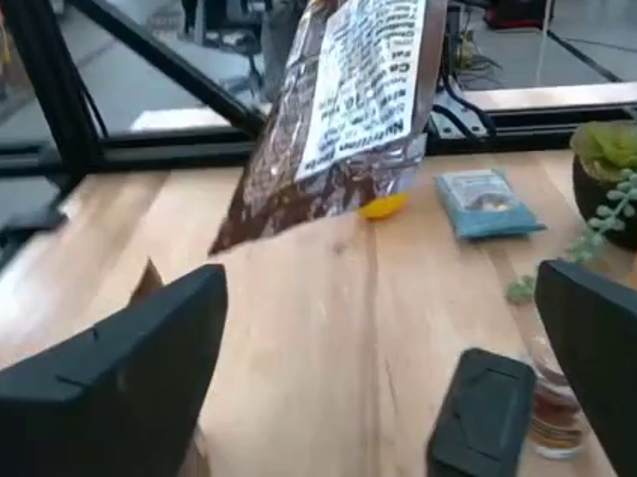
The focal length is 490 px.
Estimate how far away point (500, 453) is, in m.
0.170
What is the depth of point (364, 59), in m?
0.124
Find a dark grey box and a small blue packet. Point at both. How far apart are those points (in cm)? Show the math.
Dark grey box: at (483, 409), depth ≈ 18.5 cm
Small blue packet: at (483, 198), depth ≈ 42.0 cm
Gap across the image ≈ 10.8 cm
Depth gap = 42.0 - 18.5 = 23.5 cm
Distance = √(gap across the image² + depth gap²) = √(10.8² + 23.5²) = 25.9 cm
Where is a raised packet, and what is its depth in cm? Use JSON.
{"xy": [347, 85], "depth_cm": 12.4}
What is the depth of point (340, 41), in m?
0.139
